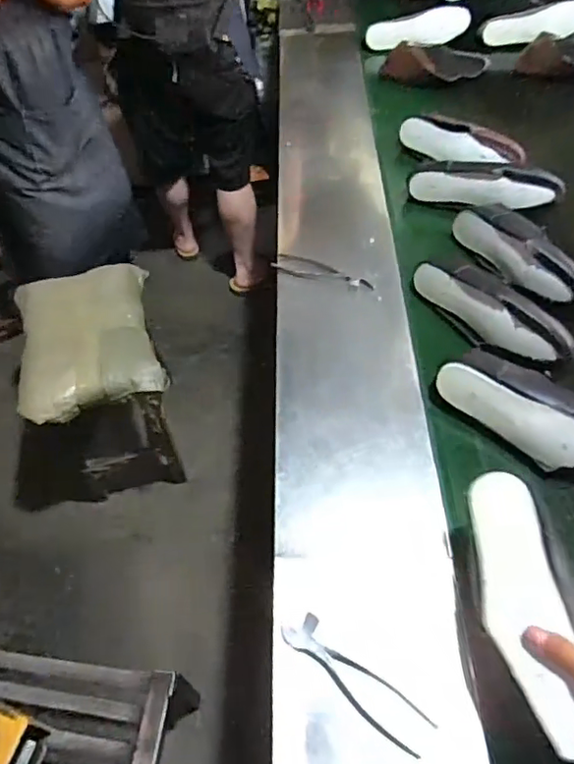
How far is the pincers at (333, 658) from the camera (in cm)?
64.4
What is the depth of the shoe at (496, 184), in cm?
112.7
